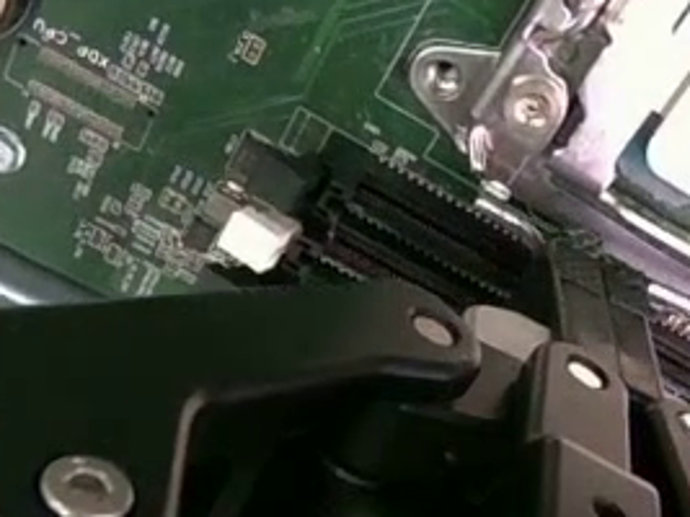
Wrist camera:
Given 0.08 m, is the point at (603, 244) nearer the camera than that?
no
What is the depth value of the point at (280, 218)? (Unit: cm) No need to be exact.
15
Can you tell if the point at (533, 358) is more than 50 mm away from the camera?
yes
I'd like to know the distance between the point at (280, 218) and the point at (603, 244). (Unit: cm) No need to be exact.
5
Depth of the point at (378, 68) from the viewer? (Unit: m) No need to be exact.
0.15
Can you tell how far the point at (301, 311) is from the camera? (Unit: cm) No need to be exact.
11
